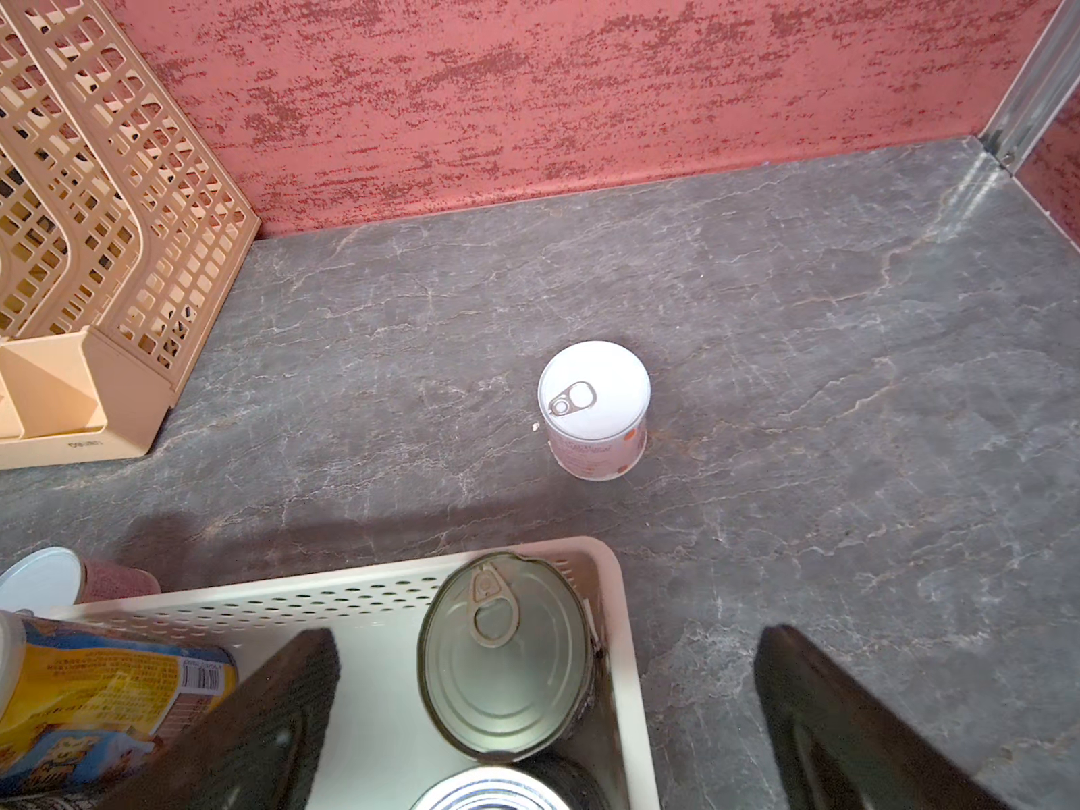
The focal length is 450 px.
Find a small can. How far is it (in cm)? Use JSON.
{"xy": [508, 645], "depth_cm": 19.0}
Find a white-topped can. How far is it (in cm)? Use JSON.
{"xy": [594, 383], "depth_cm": 31.0}
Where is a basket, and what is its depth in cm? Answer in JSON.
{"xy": [387, 754], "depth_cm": 26.9}
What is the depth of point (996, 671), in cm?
24.7
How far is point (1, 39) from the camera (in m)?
0.401
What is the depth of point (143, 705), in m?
0.241
